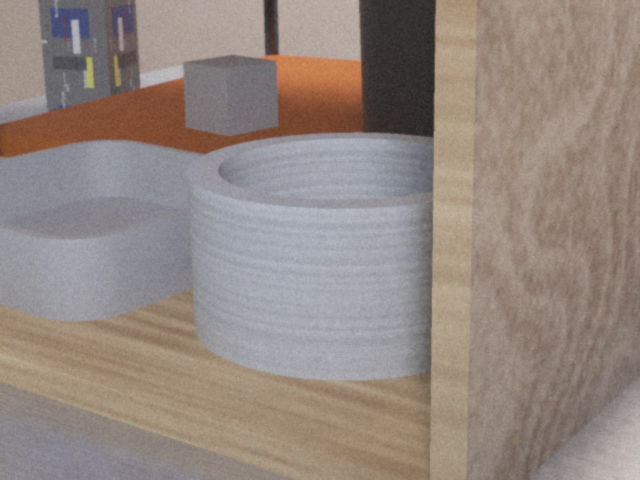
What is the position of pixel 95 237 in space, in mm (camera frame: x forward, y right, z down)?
(365, -68, -1)

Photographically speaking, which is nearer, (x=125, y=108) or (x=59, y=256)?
(x=59, y=256)

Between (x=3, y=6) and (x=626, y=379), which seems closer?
(x=626, y=379)

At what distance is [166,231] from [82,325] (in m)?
0.04

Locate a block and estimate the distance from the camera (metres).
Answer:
[230,94], 0.600 metres

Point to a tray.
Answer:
(90, 206)

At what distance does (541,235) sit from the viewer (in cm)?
27.4

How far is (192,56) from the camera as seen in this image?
424.7 cm

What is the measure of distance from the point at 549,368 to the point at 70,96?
0.52 m

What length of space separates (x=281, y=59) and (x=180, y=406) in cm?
56.3

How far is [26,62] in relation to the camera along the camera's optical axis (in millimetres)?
4630

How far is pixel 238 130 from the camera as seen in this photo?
23.94 inches

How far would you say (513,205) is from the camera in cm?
25.9

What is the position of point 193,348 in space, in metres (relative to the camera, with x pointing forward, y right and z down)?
(0.348, -0.037, 0.031)

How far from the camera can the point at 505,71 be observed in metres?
0.25

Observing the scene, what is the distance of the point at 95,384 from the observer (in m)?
0.33

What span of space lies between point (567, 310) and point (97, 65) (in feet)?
1.63

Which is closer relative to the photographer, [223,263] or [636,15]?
[636,15]

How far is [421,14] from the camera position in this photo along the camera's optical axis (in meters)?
0.51
